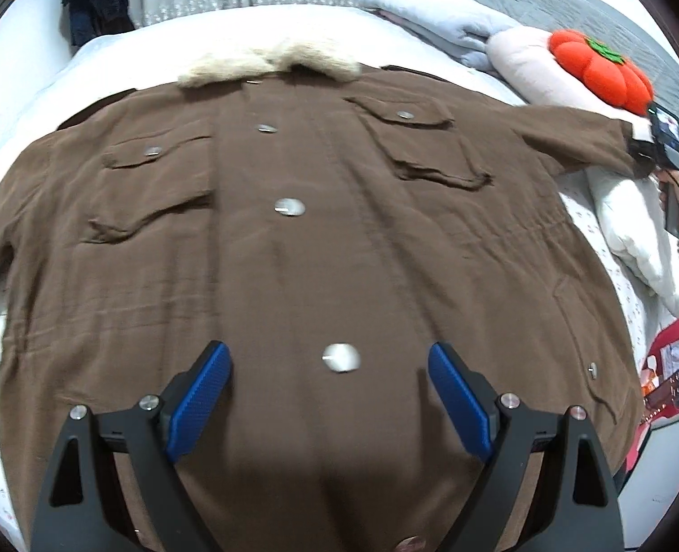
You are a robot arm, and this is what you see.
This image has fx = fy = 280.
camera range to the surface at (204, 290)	142 millimetres
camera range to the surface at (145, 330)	124 millimetres
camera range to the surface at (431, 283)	159 millimetres
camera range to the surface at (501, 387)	128 millimetres
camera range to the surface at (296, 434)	109 millimetres
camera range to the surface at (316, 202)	183 millimetres
